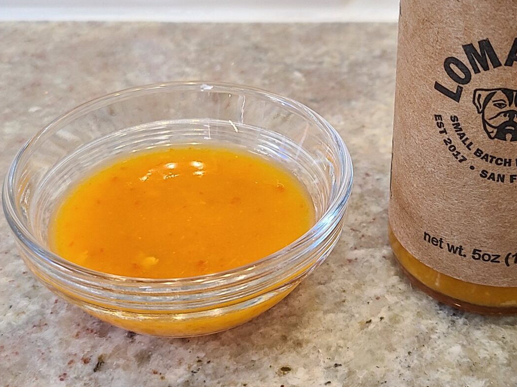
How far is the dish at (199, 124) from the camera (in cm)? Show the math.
Edges: (3, 204), (347, 204)
True size ~ 7.4 cm
Size in pixels = 347 - 3 = 344 px
Focal length ~ 950 px
Distance = focal length * true size / size in pixels = 950 * 7.4 / 344 = 20.4 cm
